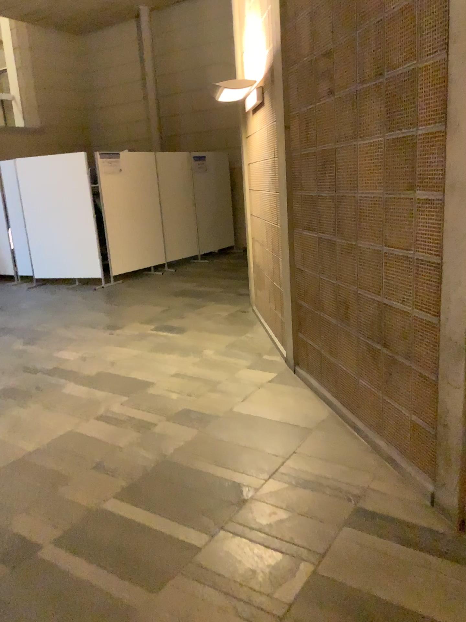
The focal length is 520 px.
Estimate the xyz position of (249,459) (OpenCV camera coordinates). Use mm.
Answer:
(96, 822, 2742)

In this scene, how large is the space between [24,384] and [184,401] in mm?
1384

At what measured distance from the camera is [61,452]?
296 cm

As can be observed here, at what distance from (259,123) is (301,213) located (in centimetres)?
101

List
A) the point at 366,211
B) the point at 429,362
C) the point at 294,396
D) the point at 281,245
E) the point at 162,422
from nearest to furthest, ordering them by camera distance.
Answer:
1. the point at 429,362
2. the point at 366,211
3. the point at 162,422
4. the point at 294,396
5. the point at 281,245

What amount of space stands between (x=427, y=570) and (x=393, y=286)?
3.84 ft

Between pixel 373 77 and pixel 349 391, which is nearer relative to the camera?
pixel 373 77

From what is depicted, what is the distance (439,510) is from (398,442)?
408 millimetres

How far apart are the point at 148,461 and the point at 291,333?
1.56 metres

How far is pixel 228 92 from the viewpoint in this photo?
4.46m

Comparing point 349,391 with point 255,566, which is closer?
point 255,566

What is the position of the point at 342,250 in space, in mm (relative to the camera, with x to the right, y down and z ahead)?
(611, -299, 2863)

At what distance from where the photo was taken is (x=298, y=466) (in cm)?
264

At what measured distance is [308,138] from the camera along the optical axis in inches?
122

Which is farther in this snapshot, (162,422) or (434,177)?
(162,422)

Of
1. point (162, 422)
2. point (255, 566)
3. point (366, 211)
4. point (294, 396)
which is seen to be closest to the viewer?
point (255, 566)

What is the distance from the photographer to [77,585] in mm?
1952

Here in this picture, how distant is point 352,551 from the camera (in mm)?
2021

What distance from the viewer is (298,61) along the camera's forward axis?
309 centimetres

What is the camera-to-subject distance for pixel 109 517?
2.34 m

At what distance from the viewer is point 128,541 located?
7.13ft

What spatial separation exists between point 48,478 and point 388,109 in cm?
245

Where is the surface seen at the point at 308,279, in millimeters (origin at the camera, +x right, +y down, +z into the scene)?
(506, -164, 3424)
